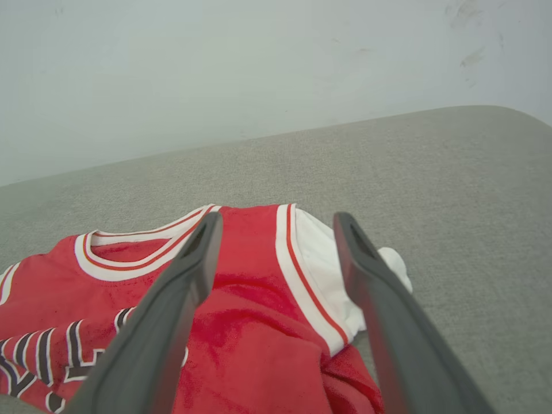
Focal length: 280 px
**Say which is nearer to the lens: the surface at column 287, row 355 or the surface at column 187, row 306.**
the surface at column 187, row 306

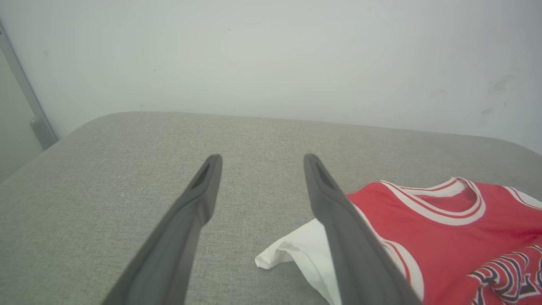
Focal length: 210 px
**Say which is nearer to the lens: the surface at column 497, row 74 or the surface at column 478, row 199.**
the surface at column 478, row 199

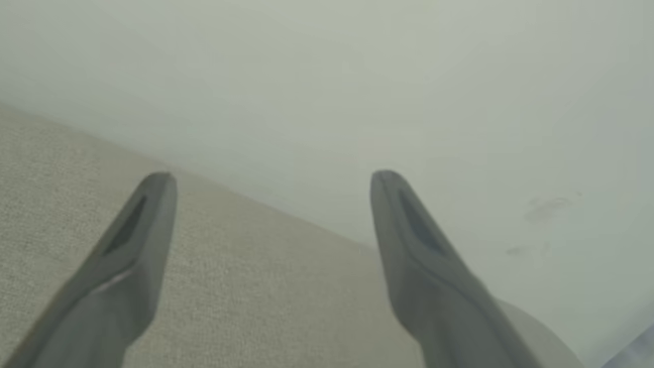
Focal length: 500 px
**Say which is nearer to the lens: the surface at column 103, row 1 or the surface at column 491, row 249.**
the surface at column 103, row 1

